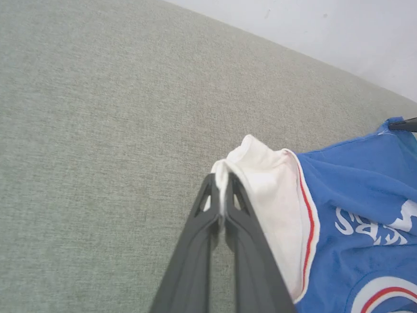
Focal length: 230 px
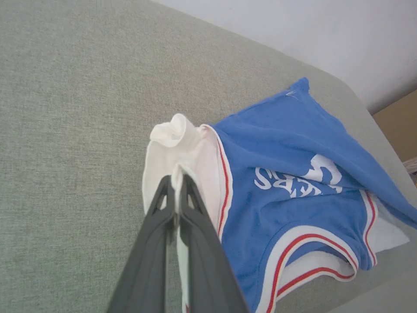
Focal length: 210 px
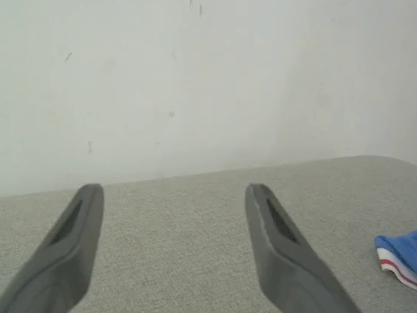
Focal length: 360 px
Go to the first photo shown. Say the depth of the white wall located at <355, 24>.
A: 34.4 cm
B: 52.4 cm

B

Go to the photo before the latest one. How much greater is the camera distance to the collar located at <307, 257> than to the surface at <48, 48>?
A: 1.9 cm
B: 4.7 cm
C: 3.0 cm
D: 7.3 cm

B

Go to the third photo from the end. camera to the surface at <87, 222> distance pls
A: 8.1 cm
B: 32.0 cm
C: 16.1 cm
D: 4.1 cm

C

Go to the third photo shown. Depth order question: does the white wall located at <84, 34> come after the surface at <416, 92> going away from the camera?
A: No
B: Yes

A

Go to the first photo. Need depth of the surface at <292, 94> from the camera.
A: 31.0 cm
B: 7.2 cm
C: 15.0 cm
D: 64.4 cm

A

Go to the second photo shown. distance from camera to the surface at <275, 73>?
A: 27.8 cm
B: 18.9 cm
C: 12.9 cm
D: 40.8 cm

D

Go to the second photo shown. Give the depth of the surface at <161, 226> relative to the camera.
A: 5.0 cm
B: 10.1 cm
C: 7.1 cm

C

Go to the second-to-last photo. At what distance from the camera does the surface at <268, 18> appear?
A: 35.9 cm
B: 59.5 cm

B

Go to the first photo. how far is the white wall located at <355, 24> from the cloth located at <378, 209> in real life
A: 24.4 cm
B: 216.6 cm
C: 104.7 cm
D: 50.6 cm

D

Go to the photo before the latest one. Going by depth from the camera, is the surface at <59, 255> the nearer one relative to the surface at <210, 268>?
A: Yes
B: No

B

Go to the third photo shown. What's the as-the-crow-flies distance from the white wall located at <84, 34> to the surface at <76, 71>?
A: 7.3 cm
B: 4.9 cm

B

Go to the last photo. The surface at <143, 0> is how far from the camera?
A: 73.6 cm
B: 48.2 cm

B

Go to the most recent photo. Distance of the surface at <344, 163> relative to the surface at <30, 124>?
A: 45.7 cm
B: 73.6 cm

A

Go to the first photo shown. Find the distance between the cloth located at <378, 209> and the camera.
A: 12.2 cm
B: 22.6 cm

B

